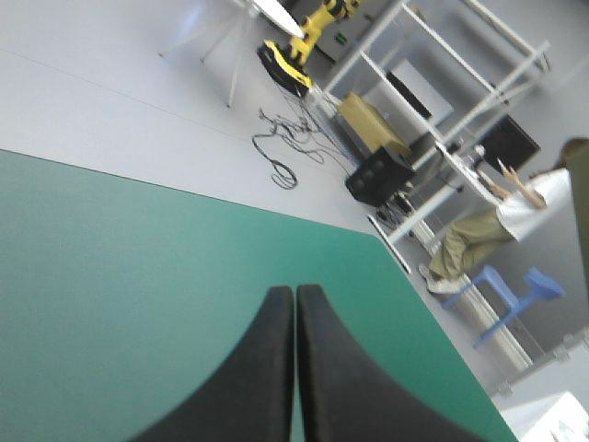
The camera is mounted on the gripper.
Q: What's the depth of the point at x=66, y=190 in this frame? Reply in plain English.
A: Estimated at 0.44 metres.
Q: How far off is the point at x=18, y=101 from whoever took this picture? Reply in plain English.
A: Its depth is about 1.79 metres.
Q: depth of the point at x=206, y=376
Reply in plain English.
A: I'd estimate 0.40 metres.
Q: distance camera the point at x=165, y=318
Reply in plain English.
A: That's 0.41 metres.
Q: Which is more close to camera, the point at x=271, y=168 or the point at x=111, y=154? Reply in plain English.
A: The point at x=111, y=154 is the nearer one.
